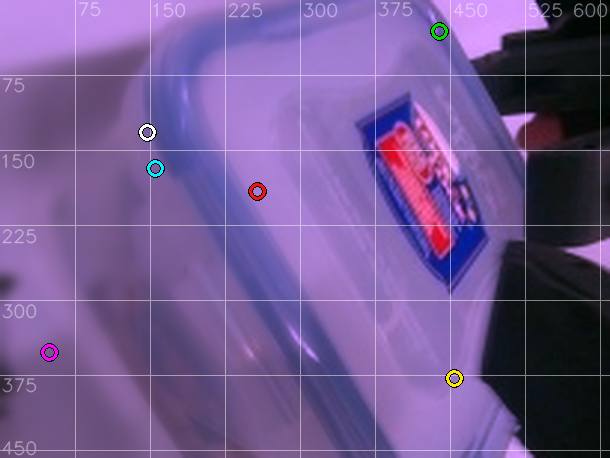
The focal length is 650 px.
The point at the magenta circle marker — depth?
Approx. 4.5 in

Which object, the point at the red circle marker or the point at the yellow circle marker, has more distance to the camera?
The point at the yellow circle marker

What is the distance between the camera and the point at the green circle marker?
Approx. 7.0 in

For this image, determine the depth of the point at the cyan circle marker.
Approx. 3.2 in

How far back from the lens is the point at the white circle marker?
Approx. 3.2 in

